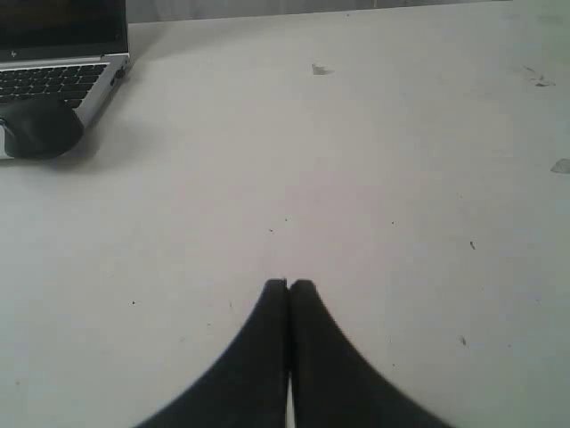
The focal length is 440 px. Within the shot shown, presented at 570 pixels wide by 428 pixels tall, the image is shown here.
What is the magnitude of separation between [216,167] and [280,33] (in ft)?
1.078

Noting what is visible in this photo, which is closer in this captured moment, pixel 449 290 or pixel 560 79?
pixel 449 290

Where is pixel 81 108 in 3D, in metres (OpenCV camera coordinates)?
(-0.197, -0.084, 0.432)

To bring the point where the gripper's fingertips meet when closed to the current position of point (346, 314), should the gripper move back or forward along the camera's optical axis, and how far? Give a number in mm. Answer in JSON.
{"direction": "forward", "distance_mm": 142}

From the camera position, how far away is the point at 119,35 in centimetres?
53.5

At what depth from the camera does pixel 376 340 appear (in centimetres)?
24.8

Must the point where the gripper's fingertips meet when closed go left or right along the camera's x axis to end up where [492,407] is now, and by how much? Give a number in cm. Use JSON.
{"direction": "right", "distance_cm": 10.0}

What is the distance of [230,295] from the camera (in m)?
0.277

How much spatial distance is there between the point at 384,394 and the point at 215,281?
22.9 centimetres

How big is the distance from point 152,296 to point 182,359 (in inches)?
2.04

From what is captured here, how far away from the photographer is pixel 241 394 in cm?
6.7

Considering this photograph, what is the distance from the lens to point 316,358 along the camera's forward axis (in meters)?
0.079

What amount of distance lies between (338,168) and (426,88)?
0.575 ft

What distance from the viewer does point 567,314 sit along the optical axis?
0.254 meters

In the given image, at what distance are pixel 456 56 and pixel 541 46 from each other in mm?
110

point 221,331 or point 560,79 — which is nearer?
point 221,331

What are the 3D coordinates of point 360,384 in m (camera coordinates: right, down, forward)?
(0.012, 0.030, 0.070)

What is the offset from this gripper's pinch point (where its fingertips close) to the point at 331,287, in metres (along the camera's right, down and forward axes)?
(0.029, 0.027, 0.158)

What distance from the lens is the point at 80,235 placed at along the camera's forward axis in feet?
1.076

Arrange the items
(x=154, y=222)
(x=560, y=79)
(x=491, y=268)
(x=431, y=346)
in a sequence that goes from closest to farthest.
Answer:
(x=431, y=346), (x=491, y=268), (x=154, y=222), (x=560, y=79)

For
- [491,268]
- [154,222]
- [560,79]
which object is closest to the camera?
[491,268]

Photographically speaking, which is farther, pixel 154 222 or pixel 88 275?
pixel 154 222

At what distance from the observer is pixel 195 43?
24.45 inches

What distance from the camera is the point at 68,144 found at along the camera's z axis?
1.250 ft

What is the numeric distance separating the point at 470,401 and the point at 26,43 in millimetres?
579

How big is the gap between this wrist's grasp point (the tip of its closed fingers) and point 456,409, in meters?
0.147

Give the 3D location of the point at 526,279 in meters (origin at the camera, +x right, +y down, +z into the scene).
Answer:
(0.151, 0.053, 0.275)
